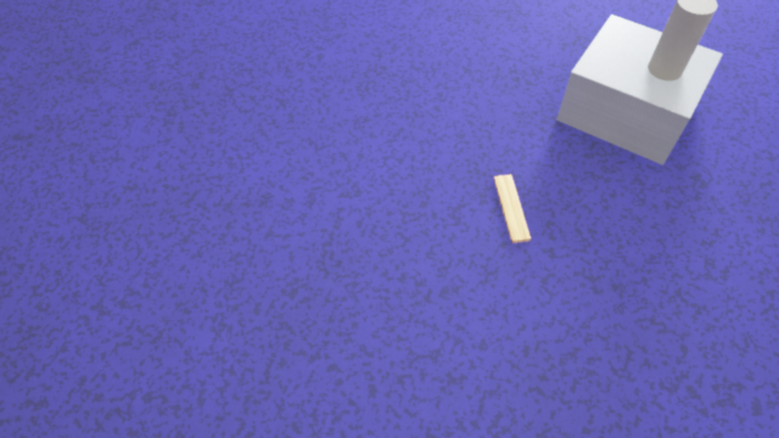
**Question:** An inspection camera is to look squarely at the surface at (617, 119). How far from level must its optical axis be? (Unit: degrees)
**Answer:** 0

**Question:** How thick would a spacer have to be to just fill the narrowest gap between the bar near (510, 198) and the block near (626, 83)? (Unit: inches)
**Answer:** 3

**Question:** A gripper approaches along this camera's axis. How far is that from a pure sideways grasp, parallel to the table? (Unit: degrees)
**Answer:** 56

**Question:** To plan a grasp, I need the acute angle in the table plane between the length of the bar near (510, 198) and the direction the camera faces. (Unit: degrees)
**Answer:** 5

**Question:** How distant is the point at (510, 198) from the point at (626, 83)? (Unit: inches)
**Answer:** 5

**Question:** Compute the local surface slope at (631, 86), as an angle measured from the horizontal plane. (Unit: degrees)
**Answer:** 1

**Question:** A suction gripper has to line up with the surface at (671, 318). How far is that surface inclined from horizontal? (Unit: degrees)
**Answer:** 0

